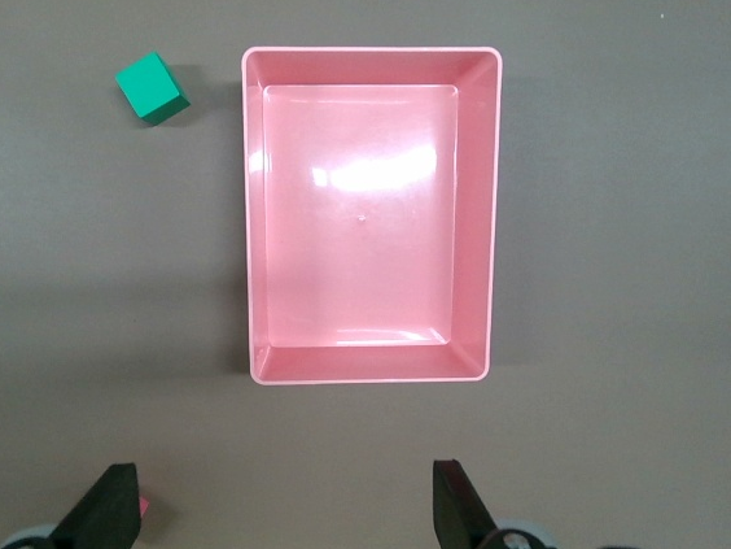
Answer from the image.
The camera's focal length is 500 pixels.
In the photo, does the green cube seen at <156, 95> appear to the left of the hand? Yes.
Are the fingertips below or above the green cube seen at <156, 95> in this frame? Below.
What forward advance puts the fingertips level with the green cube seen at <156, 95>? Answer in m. 0.364 meters.
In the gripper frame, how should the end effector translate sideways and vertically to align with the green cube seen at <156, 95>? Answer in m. Left 0.149 meters, up 0.210 meters.
